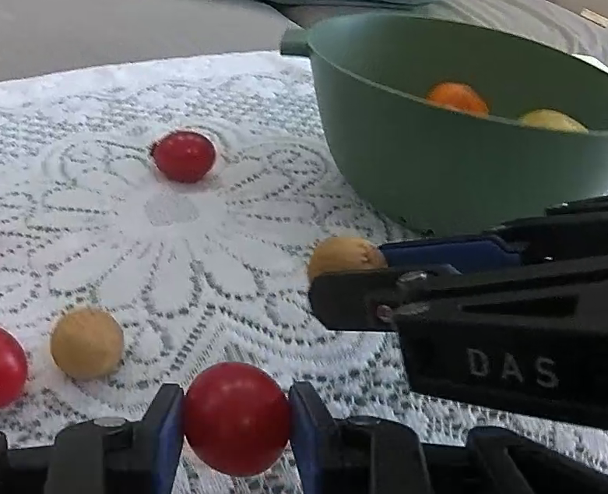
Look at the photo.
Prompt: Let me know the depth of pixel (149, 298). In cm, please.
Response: 24.1 cm

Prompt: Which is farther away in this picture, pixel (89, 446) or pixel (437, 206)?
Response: pixel (437, 206)

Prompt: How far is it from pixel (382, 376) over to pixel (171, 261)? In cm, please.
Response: 11.1 cm

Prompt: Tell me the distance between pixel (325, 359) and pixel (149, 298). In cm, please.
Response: 7.9 cm

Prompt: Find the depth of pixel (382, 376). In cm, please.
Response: 21.7 cm

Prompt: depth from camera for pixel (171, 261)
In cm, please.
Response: 26.3 cm

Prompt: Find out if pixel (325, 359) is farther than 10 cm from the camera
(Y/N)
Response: Y

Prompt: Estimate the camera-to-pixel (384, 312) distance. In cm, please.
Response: 15.7 cm

